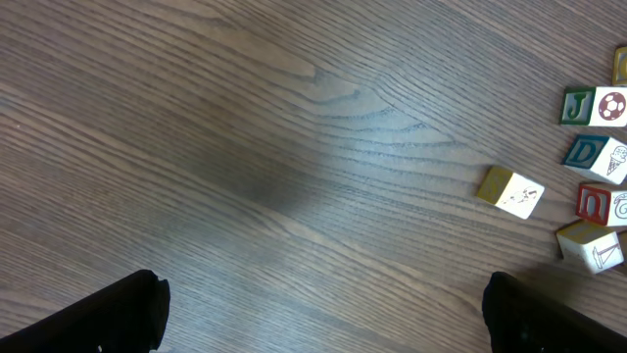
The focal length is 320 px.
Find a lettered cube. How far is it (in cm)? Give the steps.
Position in the image: (602, 197)
Endpoints: (601, 183), (601, 225)
Span in pixels = 225 − 183 = 42 px
Actual span ≈ 3.5 cm
Depth = focal length × actual span ÷ span in pixels = 320 × 3.5 ÷ 42 = 26.7 cm
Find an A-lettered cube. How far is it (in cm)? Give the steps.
Position in the image: (589, 240)
Endpoints: (580, 220), (600, 270)
Span in pixels = √((600 − 580)² + (270 − 220)²) = 54 px
Actual span ≈ 4.4 cm
Depth = focal length × actual span ÷ span in pixels = 320 × 4.4 ÷ 54 = 26.1 cm
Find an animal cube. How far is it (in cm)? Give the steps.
Position in the image: (507, 190)
Endpoints: (502, 208), (518, 175)
Span in pixels = √((518 − 502)² + (208 − 175)²) = 37 px
Actual span ≈ 2.9 cm
Depth = focal length × actual span ÷ span in pixels = 320 × 2.9 ÷ 37 = 25.1 cm
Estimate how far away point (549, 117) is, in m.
0.273
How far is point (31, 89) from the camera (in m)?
0.246
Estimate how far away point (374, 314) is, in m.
0.300
